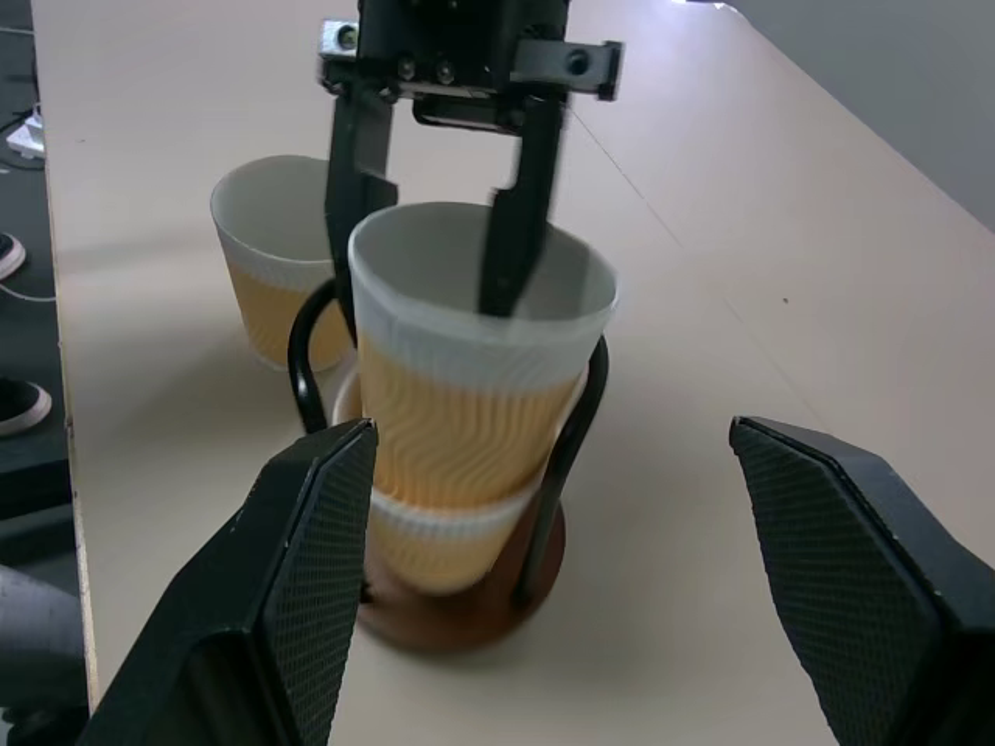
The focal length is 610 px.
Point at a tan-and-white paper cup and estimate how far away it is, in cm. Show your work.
Position in the image: (468, 392)
Endpoints: (359, 363), (596, 342)
Apparent size = sqrt((596 - 359)^2 + (363 - 342)^2) = 238 px
Real size: about 6.4 cm
Depth = focal length * real size / apparent size = 610 * 6.4 / 238 = 16.4 cm
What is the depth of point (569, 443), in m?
0.221
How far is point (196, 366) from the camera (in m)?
0.302
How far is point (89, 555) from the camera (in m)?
0.241
